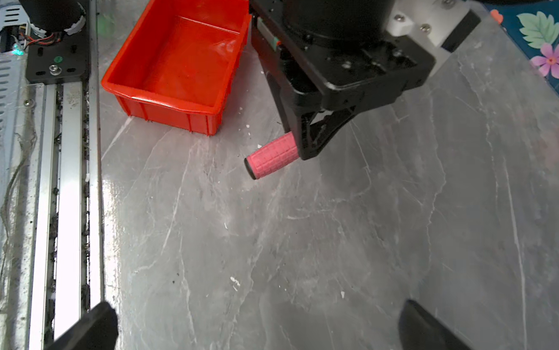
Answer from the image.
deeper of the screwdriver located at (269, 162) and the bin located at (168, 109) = bin
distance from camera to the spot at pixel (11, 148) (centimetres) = 29.3
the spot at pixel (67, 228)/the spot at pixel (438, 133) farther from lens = spot at pixel (438, 133)
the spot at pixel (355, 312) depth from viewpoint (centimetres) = 32.8
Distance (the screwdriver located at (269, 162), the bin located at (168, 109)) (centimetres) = 16.6
